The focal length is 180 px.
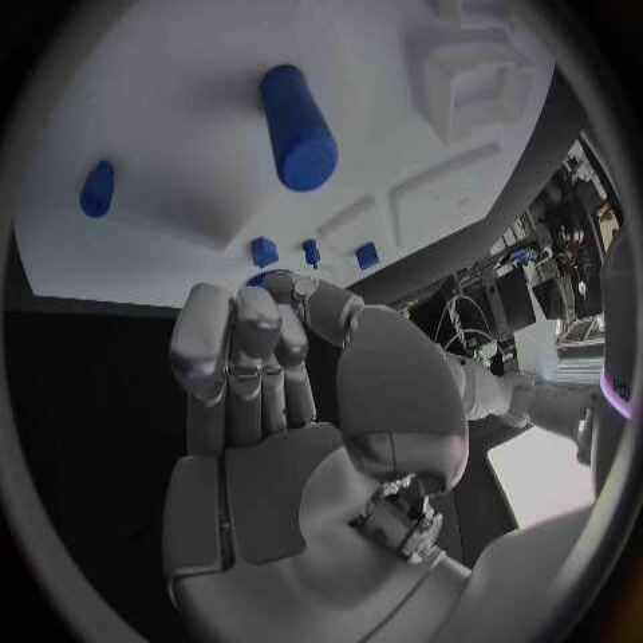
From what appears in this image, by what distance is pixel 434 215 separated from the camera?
0.165 meters

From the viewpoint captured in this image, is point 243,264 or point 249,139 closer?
point 249,139

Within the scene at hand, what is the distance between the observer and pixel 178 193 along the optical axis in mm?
64

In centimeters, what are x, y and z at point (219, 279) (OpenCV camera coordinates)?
(-9.8, -3.4, 16.6)

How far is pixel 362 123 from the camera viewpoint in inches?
3.01

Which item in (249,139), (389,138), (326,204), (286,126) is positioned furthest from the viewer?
(326,204)

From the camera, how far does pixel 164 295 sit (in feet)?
0.477

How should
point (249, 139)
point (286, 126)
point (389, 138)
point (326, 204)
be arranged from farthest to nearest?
point (326, 204)
point (389, 138)
point (249, 139)
point (286, 126)

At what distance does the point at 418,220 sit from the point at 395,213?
0.134 ft

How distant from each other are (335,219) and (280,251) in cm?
5.6

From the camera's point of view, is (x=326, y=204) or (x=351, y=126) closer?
(x=351, y=126)

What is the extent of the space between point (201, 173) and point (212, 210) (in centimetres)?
2.1

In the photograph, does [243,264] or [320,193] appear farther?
[243,264]

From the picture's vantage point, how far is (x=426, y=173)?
113 millimetres

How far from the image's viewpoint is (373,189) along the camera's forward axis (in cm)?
12.5

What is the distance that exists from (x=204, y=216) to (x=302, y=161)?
0.076 metres

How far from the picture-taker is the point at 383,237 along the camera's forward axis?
7.46 inches

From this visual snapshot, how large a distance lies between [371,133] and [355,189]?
41 millimetres

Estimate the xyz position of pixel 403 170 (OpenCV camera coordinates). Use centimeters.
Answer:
(6.7, -9.3, 11.2)

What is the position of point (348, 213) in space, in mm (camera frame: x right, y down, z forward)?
(27, -72, 139)

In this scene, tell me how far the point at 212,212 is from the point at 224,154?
30 millimetres

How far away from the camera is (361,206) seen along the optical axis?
0.135m

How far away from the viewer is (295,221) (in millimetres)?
136
